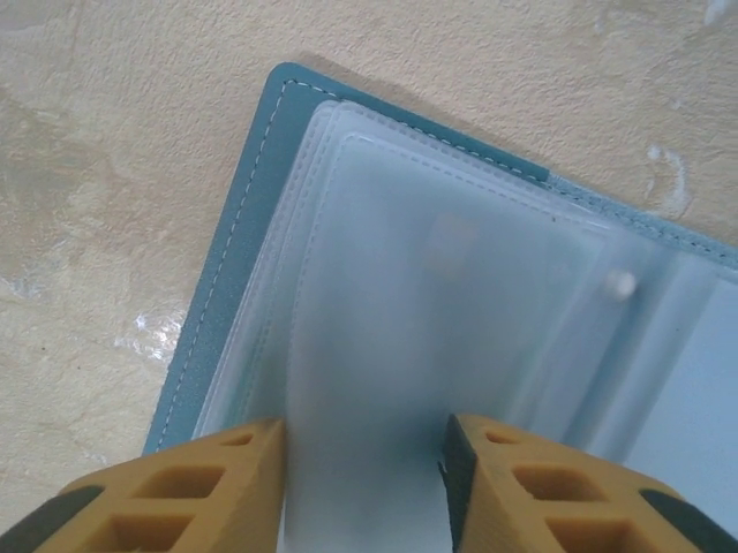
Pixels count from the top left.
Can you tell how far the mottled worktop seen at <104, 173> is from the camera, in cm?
That's 10.2 cm.
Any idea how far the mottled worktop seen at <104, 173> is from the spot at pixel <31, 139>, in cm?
Around 1.9 cm, point to point.
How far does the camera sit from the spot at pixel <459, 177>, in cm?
Approximately 8.6 cm.
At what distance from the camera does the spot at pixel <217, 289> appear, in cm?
It's about 10.2 cm away.
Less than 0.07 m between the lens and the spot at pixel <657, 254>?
No.
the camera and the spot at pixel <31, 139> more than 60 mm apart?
Yes.
